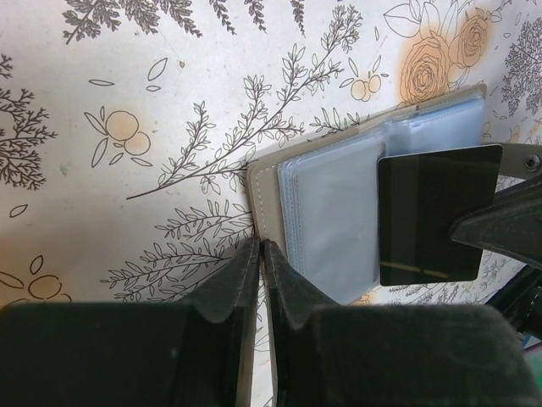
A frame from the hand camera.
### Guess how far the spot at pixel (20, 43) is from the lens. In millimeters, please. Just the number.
90

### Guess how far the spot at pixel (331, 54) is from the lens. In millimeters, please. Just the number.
141

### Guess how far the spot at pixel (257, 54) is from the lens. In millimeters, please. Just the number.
125

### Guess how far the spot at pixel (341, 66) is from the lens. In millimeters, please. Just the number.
146

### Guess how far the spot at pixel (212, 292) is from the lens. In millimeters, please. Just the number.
85

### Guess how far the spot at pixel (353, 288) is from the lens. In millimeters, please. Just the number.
188

